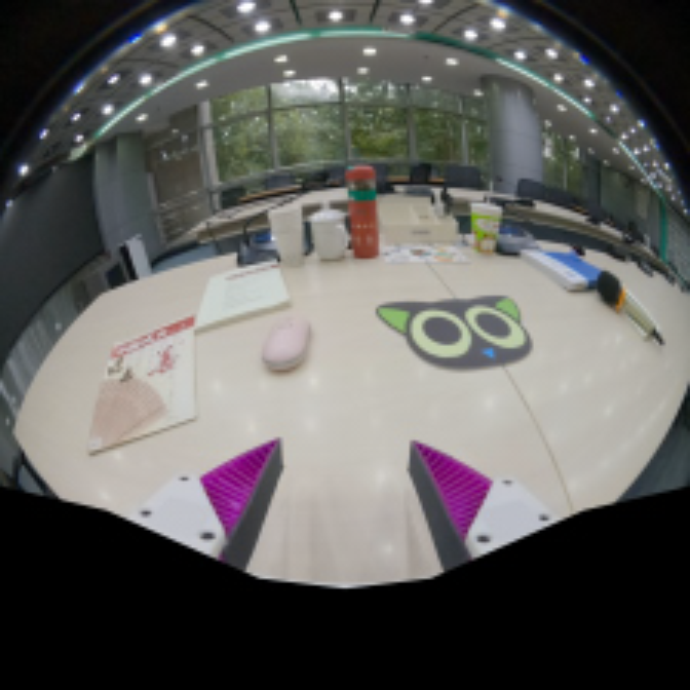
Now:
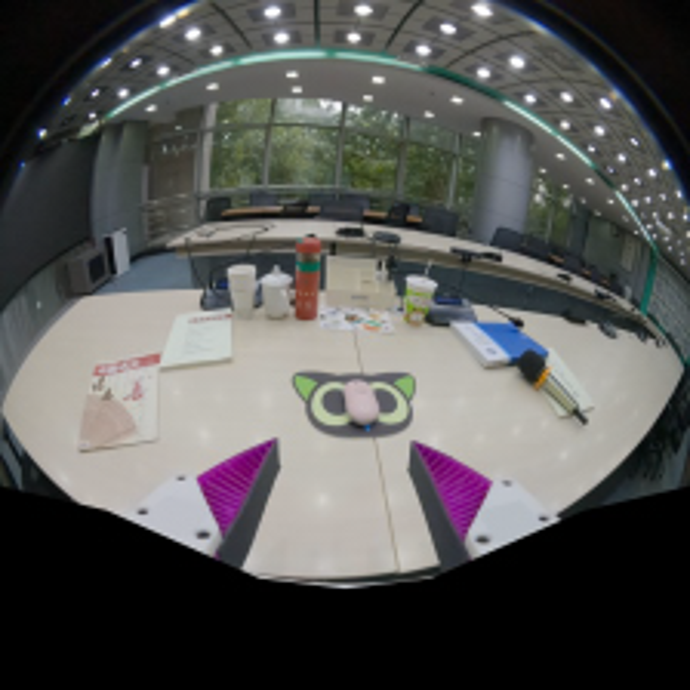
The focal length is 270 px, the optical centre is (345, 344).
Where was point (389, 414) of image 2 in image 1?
[506, 338]
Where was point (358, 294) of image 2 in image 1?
[419, 228]
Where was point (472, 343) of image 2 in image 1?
[550, 267]
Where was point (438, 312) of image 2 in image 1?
[505, 242]
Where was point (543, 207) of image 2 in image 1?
[554, 162]
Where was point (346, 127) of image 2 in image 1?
[346, 103]
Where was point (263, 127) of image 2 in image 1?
[263, 113]
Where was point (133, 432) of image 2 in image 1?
[162, 414]
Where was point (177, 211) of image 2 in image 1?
[190, 209]
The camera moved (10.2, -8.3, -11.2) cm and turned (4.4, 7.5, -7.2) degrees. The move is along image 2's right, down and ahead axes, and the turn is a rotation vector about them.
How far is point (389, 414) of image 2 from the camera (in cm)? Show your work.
In image 1: (506, 338)
Lens distortion: too large to triangulate
Depth by eye ≈ 47.5 cm
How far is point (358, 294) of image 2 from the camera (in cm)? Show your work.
In image 1: (419, 228)
Lens distortion: too large to triangulate
Depth by eye ≈ 82.1 cm
